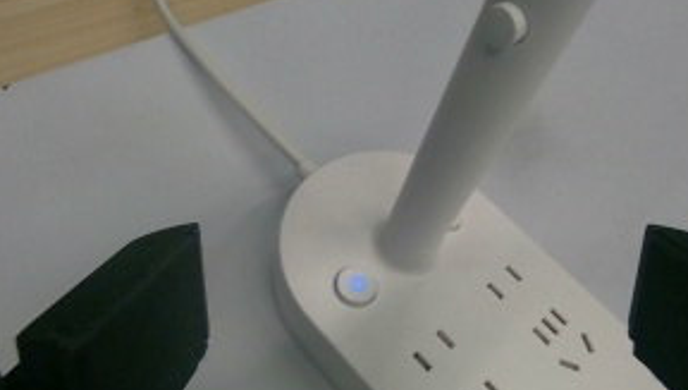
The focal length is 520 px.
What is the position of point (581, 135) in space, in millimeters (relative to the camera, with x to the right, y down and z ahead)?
(145, -36, 311)

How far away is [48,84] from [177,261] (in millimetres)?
221

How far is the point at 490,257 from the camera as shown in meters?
0.210

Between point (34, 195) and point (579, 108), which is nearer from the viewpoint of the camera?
point (34, 195)

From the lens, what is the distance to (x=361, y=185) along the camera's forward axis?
8.64 inches

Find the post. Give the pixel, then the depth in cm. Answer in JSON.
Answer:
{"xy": [462, 108], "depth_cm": 13.6}

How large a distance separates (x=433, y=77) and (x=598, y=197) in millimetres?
118

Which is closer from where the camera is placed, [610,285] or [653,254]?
[653,254]

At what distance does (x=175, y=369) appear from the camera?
0.084 meters

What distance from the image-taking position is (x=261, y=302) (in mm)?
215

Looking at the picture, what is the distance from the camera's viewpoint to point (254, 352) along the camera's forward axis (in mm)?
202

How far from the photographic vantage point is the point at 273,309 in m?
0.214

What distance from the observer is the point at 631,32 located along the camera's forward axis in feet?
1.267

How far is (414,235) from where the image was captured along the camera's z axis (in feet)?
0.594

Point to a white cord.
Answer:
[218,80]

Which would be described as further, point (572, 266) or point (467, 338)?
point (572, 266)

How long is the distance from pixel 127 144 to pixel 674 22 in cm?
41.5

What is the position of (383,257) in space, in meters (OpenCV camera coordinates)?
(0.016, 0.024, 0.200)

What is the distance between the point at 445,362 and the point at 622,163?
19.5cm

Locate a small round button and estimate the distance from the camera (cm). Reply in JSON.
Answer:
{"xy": [357, 285], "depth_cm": 19.0}
